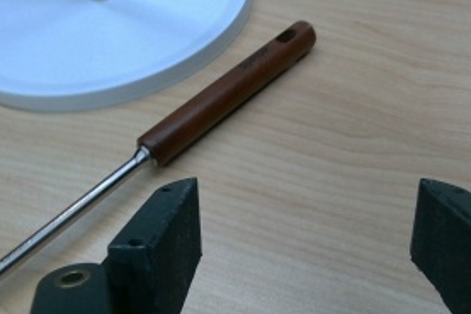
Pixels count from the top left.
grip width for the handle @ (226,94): 0.018m
